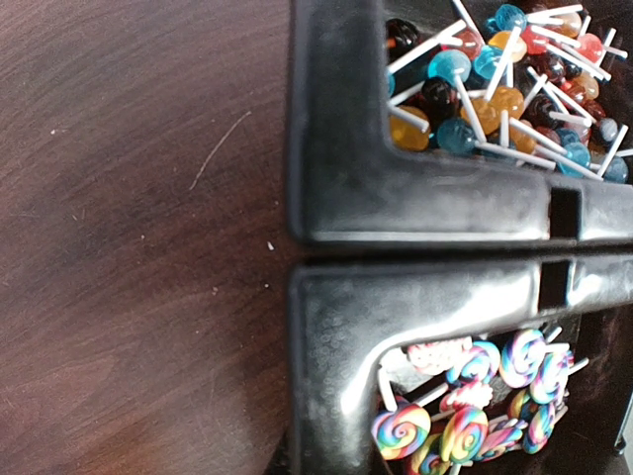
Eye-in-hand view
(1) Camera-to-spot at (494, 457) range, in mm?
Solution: Around 119 mm
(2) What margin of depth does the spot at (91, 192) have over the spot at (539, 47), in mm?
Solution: Around 30 mm
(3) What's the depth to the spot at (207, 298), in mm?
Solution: Around 172 mm
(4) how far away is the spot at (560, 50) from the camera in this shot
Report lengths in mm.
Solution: Around 122 mm
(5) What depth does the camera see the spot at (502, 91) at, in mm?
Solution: Around 121 mm
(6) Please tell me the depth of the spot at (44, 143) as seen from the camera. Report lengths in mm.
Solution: Around 144 mm
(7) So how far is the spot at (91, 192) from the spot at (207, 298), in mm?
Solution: Around 91 mm
